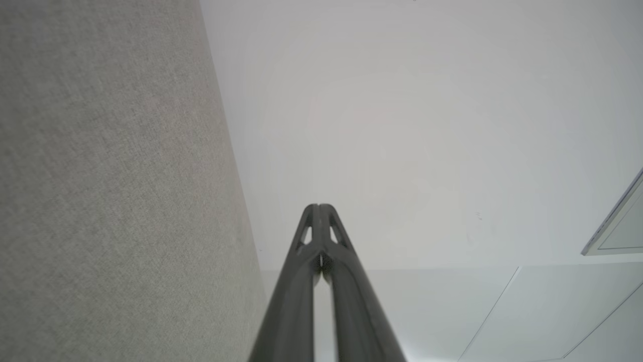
Query: Which sits further from the lens, the spot at (189,311) or the spot at (63,265)?
Result: the spot at (189,311)
Query: Estimate how far from the lens the spot at (86,277) is.
Result: 13.8 centimetres
Query: By how much does the camera's distance to the spot at (124,298) exceed its distance to the spot at (70,293)?
Result: 3.5 centimetres
Query: Estimate depth: the spot at (109,180).
Result: 15.4 centimetres
Query: How far does the camera sit from the spot at (92,19)?
Result: 14.0 centimetres
Query: Any idea how far the spot at (63,265) is from the spot at (70,293)?
Result: 1.7 centimetres
Query: Distance between the spot at (189,311) and the spot at (109,180) please
Result: 14.9 centimetres
